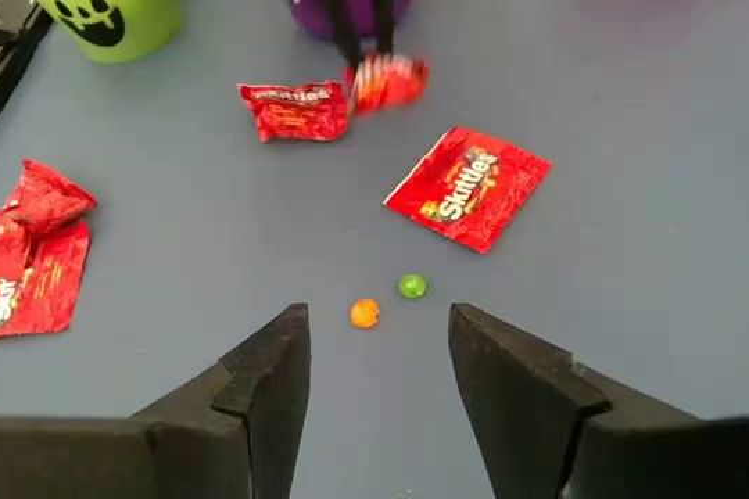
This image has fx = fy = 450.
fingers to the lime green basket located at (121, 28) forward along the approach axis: 365mm
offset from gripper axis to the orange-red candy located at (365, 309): right 4mm; down 57mm
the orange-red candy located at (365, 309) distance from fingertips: 138mm
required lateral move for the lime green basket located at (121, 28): left
